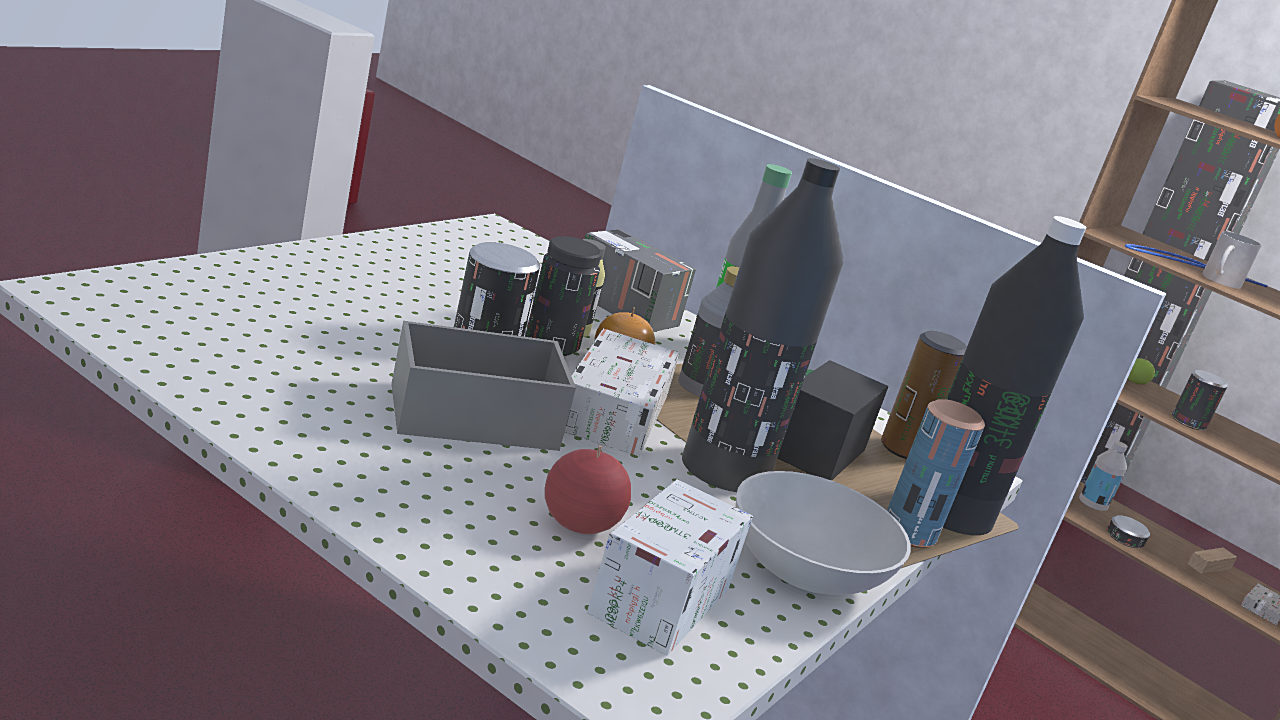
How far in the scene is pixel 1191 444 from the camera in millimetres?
3634

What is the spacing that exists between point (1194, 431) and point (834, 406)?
1.685 metres

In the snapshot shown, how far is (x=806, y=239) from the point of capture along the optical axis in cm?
104.4

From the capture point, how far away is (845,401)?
1.192m

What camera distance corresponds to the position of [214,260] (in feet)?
4.317

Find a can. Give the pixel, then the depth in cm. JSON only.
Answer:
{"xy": [922, 388], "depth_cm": 126.4}

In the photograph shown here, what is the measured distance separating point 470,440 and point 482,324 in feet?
0.575

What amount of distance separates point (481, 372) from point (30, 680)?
1.221 m

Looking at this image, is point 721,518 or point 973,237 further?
point 973,237

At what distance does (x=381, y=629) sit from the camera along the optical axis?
2.257m

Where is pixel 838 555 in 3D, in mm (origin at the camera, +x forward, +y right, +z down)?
(1065, 175, 173)

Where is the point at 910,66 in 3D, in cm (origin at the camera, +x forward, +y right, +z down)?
(410.4, 92.0, -99.8)

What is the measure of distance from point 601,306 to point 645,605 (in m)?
0.649

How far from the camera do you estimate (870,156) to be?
4.254 meters

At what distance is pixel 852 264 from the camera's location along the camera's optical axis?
5.676ft

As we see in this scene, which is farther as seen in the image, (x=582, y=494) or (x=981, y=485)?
(x=981, y=485)

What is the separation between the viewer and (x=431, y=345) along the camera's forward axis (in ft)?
3.766

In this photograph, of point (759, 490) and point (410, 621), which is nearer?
point (410, 621)
